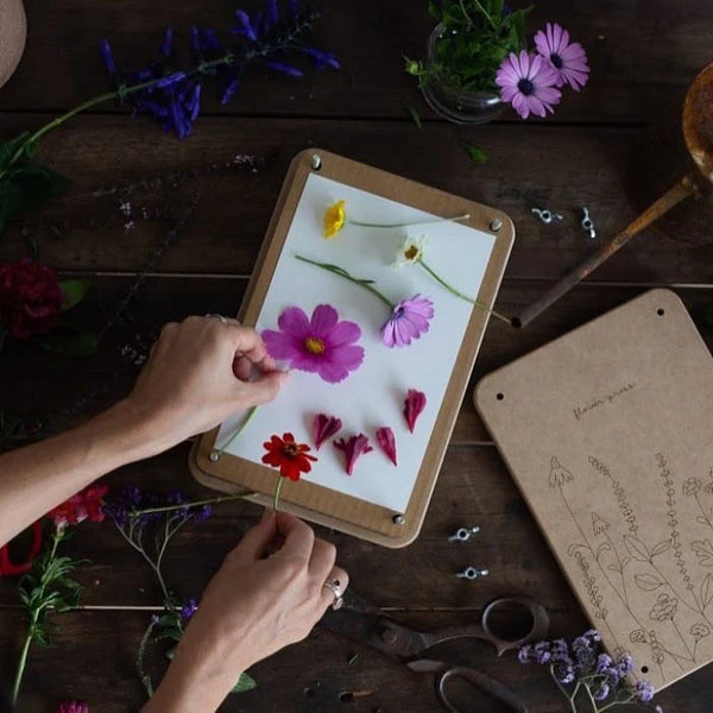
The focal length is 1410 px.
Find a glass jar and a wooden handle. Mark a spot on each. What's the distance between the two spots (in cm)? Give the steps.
Glass jar: pixel (456, 95), depth: about 116.0 cm
Wooden handle: pixel (610, 247), depth: about 116.3 cm
Gap in the image plane: about 17.8 cm
Depth gap = 116.3 - 116.0 = 0.3 cm
Straight-line distance = sqrt(gap in the image plane^2 + depth gap^2) = sqrt(17.8^2 + 0.3^2) = 17.8 cm
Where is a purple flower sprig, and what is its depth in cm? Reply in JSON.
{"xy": [590, 673], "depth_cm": 116.8}
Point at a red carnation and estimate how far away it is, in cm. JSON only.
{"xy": [80, 508], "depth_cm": 114.2}
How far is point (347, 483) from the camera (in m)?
1.145
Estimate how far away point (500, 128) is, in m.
1.196
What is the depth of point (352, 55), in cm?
120.1
